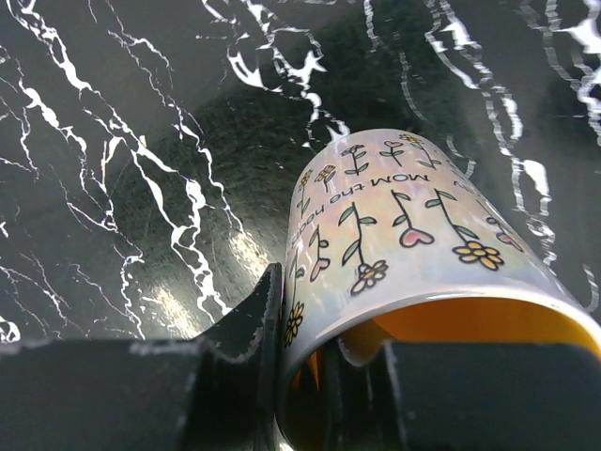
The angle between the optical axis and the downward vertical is 19°.
